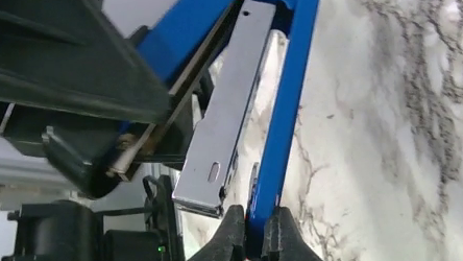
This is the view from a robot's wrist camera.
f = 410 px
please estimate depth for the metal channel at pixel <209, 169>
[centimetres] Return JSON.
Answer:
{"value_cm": 13.8}
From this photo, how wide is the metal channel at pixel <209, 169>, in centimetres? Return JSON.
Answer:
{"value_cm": 1.5}
